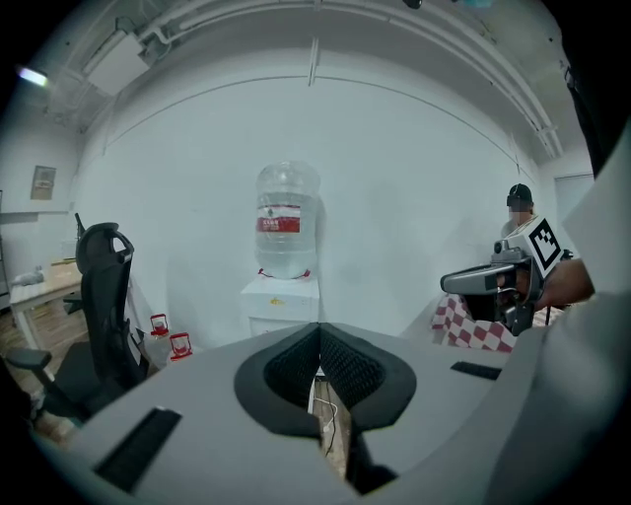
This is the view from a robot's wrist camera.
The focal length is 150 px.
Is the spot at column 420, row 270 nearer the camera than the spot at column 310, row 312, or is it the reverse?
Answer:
spot at column 310, row 312
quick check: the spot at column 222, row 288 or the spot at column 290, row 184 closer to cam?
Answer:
spot at column 290, row 184
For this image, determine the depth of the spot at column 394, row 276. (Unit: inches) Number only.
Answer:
32.3
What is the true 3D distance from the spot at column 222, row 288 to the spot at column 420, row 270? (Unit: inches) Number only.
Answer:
47.9
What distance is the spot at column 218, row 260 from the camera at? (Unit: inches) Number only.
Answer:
30.1
